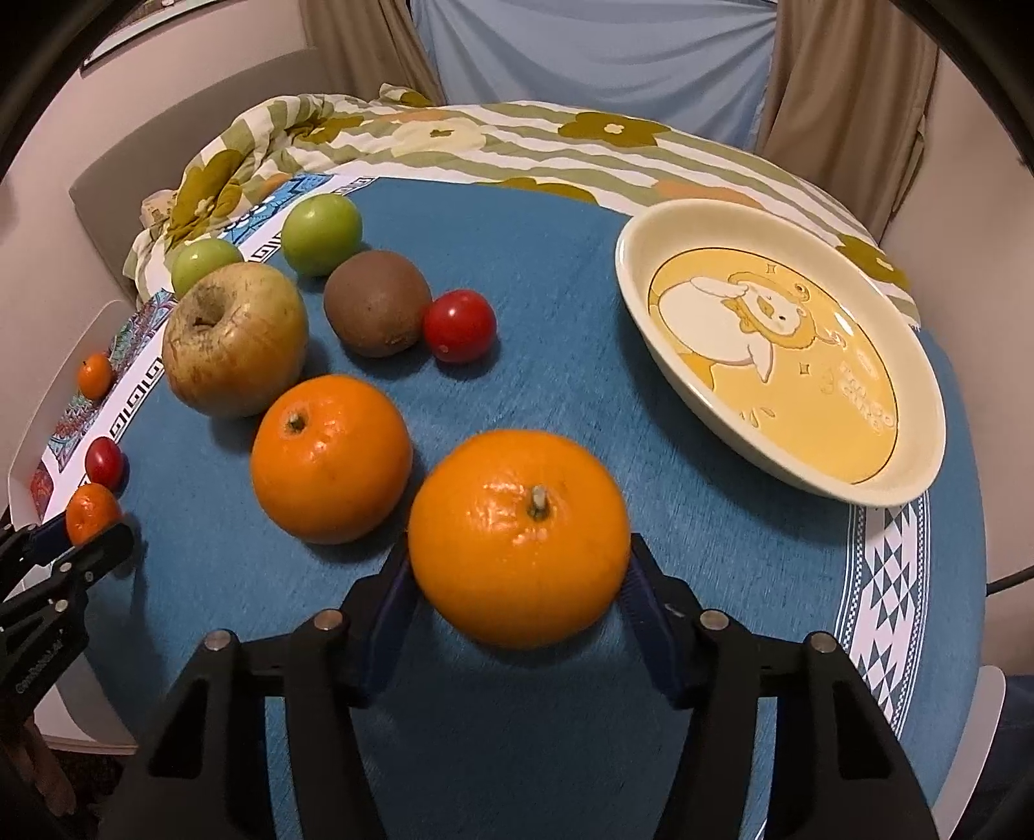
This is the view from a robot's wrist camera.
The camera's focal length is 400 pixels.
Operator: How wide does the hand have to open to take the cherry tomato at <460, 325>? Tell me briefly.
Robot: Close to 3.0 centimeters.
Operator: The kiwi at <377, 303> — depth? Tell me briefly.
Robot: Somewhere near 14.9 centimeters.
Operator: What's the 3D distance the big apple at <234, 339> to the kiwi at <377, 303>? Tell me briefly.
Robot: About 6.1 centimeters apart.
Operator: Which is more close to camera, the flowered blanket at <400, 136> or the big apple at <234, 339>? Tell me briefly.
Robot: Should be the big apple.
